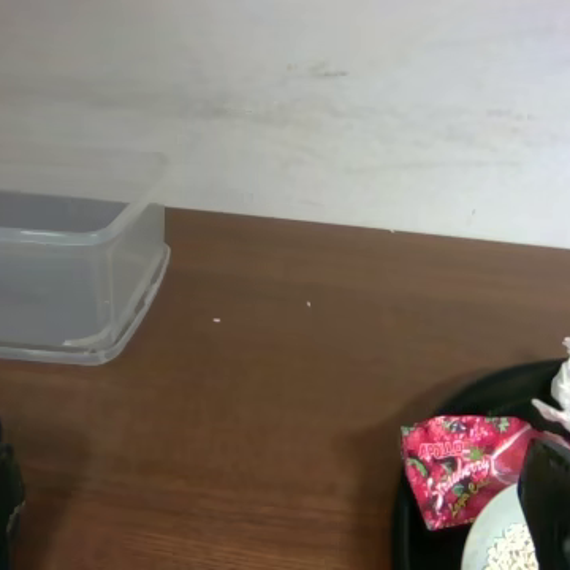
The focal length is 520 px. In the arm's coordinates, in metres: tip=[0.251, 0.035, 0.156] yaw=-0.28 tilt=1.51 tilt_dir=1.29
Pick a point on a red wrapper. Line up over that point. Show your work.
Red wrapper: pixel (466, 450)
Spot straight below the gripper: below the image
Gap right in the image: about 0.121 m
Gap up in the image: about 0.147 m
Image right, in the arm's axes = (cos(yaw), sin(yaw)) = (cos(-0.28), sin(-0.28)) = (0.961, -0.276)
Image up, in the arm's axes = (-sin(yaw), cos(yaw)) = (0.276, 0.961)
Move = gap right * image right + gap up * image up = 0.121 * (0.961, -0.276) + 0.147 * (0.276, 0.961) = (0.157, 0.108) m
Target = tip + move = (0.251, 0.035) + (0.157, 0.108) = (0.408, 0.143) m
Distance to move = sqrt(0.157^2 + 0.108^2) = 0.191 m
Already lined up (within 0.02 m)? 0.191 >= 0.02, so no
